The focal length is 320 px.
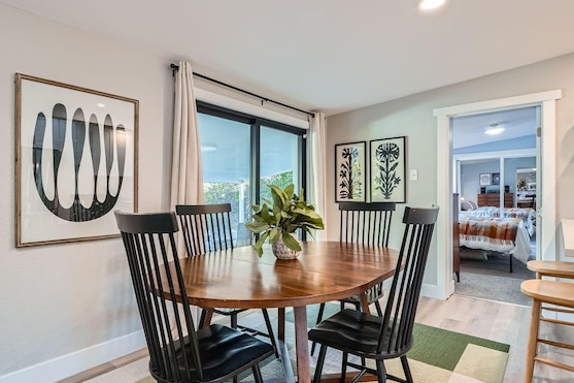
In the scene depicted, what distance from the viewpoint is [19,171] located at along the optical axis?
1.90 m

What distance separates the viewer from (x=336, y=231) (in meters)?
4.33

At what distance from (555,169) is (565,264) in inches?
37.4

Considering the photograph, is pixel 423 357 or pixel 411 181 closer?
pixel 423 357

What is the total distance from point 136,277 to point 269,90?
265 cm

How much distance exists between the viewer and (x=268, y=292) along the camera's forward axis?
122 cm

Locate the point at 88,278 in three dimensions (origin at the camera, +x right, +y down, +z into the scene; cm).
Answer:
(-133, 58, 217)

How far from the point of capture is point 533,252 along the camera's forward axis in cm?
592

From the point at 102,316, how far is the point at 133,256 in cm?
141

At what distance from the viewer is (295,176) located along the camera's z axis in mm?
4292

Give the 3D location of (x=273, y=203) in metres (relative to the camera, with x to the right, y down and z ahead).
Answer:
(-0.07, 0.07, 1.80)

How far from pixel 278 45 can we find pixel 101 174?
159 centimetres

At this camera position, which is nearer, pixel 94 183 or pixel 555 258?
pixel 94 183

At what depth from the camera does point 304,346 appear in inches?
52.4

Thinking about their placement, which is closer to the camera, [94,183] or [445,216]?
[94,183]

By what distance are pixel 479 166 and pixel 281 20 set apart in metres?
8.02

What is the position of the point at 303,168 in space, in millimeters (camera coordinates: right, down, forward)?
(223, -302, 4339)

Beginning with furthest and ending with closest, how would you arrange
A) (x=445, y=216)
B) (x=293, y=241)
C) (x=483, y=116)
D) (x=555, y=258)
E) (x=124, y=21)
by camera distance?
(x=483, y=116)
(x=445, y=216)
(x=555, y=258)
(x=124, y=21)
(x=293, y=241)

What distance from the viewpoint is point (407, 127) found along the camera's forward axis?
3.70 m

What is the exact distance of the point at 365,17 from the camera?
2.10m

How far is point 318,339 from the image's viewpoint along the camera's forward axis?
151 cm

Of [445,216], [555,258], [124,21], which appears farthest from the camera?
[445,216]

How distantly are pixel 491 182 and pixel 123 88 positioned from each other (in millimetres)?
8579
